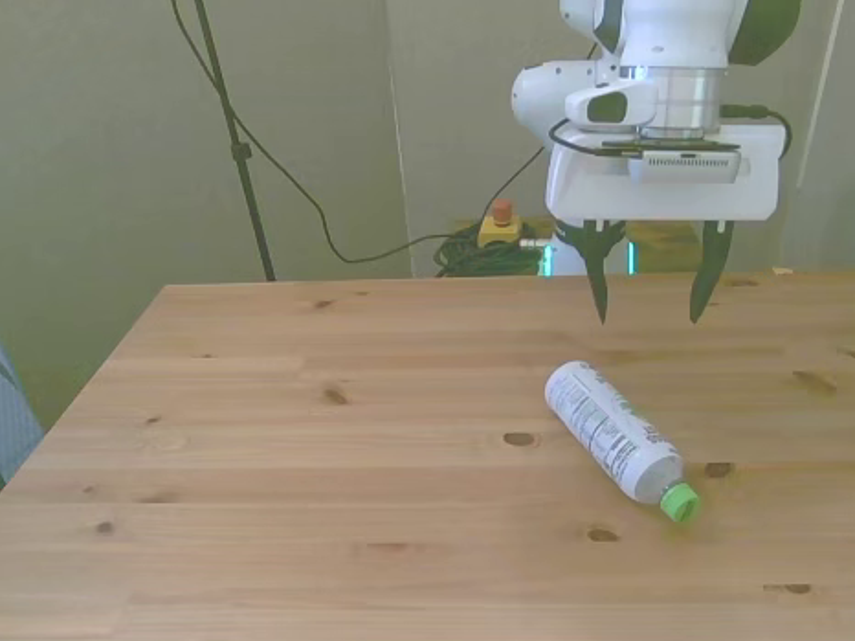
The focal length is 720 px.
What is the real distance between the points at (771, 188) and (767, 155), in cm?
2.9
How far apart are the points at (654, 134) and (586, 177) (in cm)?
6.5
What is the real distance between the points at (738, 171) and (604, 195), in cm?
11.7
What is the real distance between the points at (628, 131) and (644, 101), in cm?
2.6
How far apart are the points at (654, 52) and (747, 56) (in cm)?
14.0
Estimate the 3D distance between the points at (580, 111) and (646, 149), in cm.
6.7
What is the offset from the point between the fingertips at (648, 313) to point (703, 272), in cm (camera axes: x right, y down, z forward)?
4.5, -3.6, -2.5
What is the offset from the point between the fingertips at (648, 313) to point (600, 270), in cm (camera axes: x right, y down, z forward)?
-5.0, -3.8, -2.7
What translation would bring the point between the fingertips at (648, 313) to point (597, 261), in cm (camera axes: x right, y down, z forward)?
-5.4, -4.6, -3.1
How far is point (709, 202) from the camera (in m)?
0.625
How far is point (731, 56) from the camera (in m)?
0.654
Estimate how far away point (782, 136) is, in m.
0.620
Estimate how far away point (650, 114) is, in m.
0.575
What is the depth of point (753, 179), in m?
0.618
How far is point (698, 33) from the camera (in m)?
0.554
